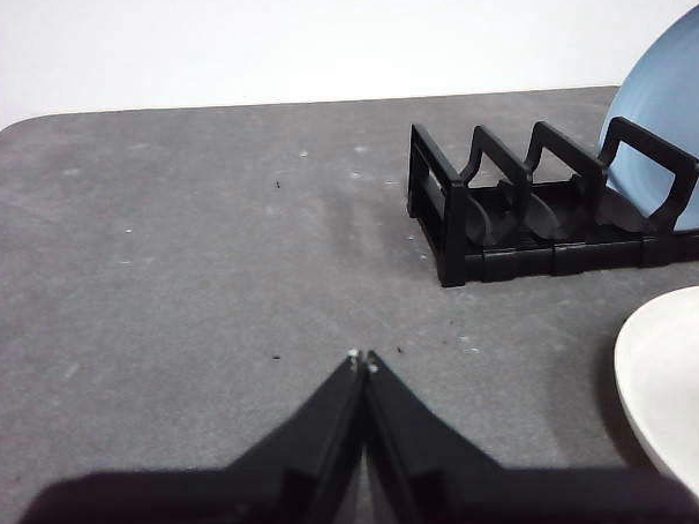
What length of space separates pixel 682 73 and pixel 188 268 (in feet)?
1.412

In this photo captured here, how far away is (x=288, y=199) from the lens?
1.588 ft

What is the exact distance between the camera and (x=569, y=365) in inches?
11.67

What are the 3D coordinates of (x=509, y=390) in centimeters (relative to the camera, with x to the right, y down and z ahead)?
(8.6, 7.0, 28.2)

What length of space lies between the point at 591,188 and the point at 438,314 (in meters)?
0.136

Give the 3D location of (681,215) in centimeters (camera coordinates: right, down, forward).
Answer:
(24.0, -3.4, 37.6)

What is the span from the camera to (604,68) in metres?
0.779

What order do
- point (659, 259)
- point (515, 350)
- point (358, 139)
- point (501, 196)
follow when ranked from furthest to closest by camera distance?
point (358, 139), point (501, 196), point (659, 259), point (515, 350)

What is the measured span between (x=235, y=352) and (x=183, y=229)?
16.7 cm

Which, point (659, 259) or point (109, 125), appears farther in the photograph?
point (109, 125)

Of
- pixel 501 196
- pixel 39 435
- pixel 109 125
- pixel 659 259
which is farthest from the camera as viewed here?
pixel 109 125

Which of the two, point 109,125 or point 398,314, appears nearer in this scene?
point 398,314

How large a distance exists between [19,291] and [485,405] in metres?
0.317

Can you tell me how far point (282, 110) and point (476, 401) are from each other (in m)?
0.546

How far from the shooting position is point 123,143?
615mm

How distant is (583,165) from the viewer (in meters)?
0.361

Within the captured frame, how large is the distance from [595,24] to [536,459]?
71.2 cm

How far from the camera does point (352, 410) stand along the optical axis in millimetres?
100

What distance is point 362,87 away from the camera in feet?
2.480

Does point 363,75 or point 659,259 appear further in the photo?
point 363,75

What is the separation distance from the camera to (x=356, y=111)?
0.711 m

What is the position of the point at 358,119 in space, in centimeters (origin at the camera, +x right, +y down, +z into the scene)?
(1.1, -18.5, 68.1)

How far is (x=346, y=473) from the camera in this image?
9.7 cm
